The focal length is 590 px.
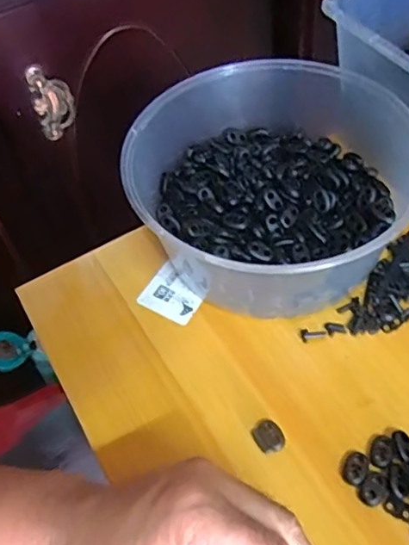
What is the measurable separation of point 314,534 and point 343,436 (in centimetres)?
6.7

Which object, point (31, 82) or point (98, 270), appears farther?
point (31, 82)

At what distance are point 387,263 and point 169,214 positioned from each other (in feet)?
0.602

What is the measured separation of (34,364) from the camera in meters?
0.807

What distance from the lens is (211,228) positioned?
18.64 inches

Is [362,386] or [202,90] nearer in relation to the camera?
[362,386]

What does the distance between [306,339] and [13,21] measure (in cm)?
38.8

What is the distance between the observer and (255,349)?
451 millimetres

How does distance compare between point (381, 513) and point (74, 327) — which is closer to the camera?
point (381, 513)

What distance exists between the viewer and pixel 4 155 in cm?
63.4

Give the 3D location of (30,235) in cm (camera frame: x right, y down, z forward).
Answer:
(-21.8, -4.6, 73.2)

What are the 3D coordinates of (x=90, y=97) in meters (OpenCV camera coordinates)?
(-0.125, -0.193, 0.638)

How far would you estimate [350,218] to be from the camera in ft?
1.562

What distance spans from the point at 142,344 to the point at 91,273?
0.085 metres

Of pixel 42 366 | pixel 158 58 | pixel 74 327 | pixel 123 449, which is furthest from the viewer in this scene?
pixel 42 366

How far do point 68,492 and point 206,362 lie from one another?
0.497 feet

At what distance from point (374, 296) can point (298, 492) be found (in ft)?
0.534

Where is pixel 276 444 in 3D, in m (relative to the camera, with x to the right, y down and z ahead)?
(0.049, 0.117, 0.406)

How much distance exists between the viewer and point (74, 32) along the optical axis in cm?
56.9

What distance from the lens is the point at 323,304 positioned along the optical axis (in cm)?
46.8

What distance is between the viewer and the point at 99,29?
579mm

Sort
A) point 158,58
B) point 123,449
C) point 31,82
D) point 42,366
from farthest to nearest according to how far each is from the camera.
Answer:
1. point 42,366
2. point 158,58
3. point 31,82
4. point 123,449

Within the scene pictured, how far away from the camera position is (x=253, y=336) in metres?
0.458
